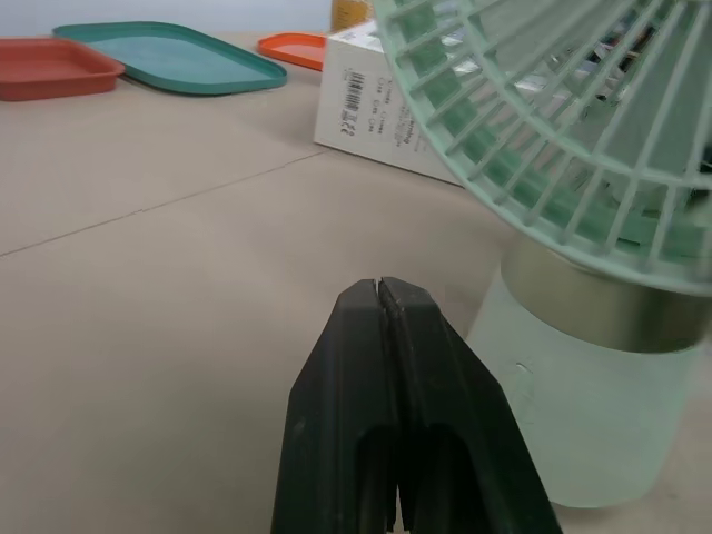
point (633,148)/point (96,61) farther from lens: point (96,61)
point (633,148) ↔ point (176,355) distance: 16cm
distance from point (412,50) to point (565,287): 7cm
